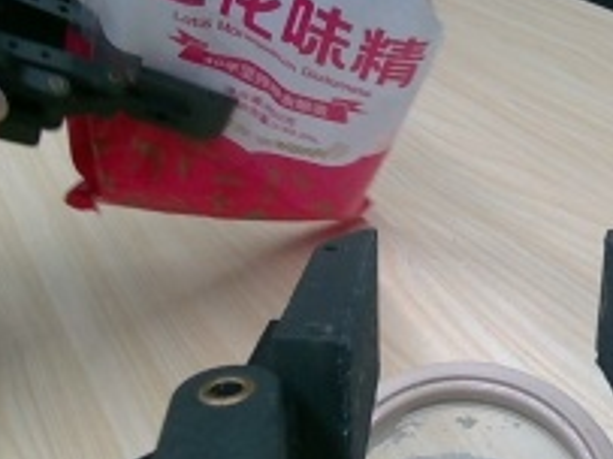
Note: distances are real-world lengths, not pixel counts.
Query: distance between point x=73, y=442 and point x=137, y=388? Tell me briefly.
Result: Somewhere around 33mm.
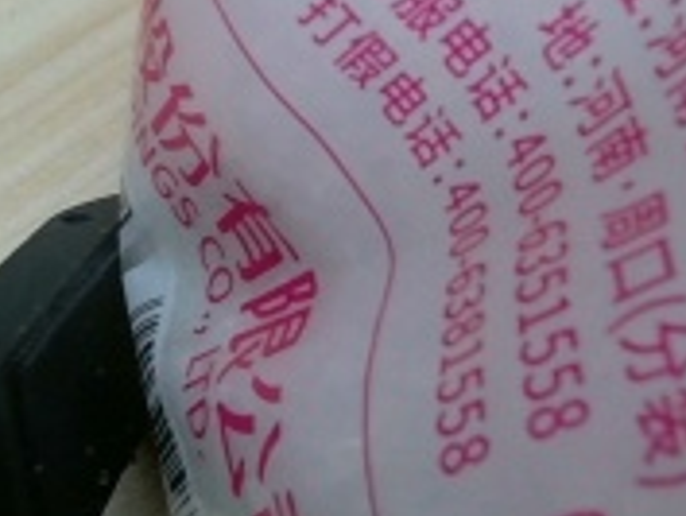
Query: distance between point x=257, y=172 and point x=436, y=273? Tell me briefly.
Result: Somewhere around 18mm.
